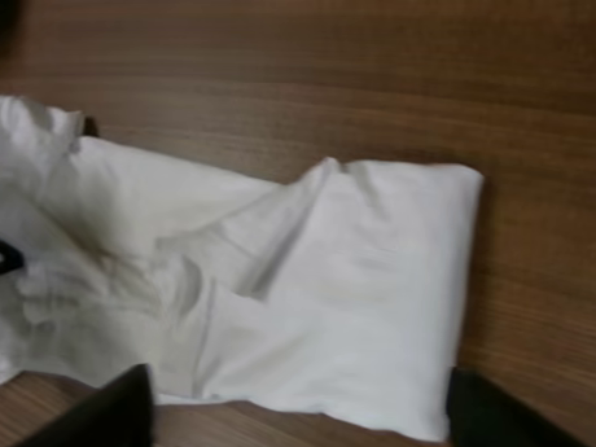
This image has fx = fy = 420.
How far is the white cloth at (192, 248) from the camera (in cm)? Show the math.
Actual size: about 17.4 cm
Endpoints: (172, 402), (204, 166)
Size in pixels = sqrt((204 - 172)^2 + (402 - 166)^2) = 238 px
Depth = focal length * actual size / size in pixels = 420 * 17.4 / 238 = 30.7 cm
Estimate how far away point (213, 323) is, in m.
0.300
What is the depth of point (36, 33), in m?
0.405
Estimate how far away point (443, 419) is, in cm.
24.4
